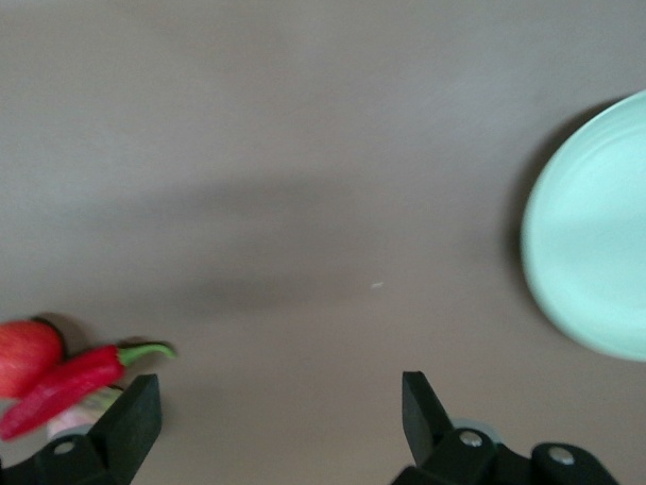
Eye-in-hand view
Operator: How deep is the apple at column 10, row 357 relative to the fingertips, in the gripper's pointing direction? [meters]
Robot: Approx. 0.208 m
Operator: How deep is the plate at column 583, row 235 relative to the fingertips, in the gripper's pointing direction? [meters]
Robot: Approx. 0.189 m
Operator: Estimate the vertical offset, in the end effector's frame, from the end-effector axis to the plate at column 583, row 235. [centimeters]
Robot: Up by 3.4 cm
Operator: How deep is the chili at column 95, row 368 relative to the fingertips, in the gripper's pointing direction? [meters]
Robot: Approx. 0.218 m
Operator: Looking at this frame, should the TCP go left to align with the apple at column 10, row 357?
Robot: Yes
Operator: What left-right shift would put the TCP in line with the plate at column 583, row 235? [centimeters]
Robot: Right by 24.8 cm
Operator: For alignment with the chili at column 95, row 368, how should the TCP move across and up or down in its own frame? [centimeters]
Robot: Left by 19.1 cm, down by 9.7 cm
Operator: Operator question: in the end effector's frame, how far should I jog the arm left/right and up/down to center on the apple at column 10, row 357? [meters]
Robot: Left by 0.264 m, down by 0.082 m
